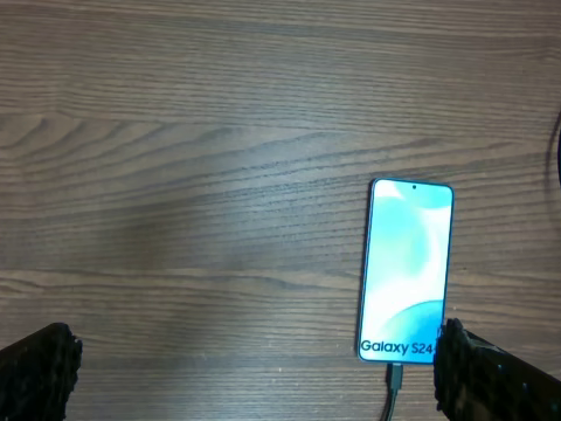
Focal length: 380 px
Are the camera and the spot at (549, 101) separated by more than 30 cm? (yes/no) yes
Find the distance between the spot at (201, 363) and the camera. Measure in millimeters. 315
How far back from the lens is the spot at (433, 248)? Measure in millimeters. 339
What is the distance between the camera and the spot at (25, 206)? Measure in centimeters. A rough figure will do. 29
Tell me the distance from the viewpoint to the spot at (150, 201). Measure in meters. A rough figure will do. 0.31
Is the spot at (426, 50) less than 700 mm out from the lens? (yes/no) yes
